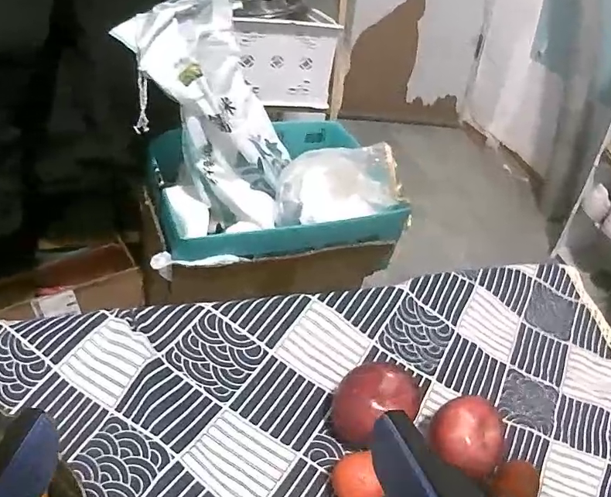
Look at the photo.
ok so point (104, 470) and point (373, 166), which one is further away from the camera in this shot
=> Point (373, 166)
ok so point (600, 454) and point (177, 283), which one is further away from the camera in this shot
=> Point (177, 283)
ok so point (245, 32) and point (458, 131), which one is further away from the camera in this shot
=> Point (458, 131)
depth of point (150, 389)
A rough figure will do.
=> 35 cm
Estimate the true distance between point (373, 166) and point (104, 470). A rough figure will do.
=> 51 cm
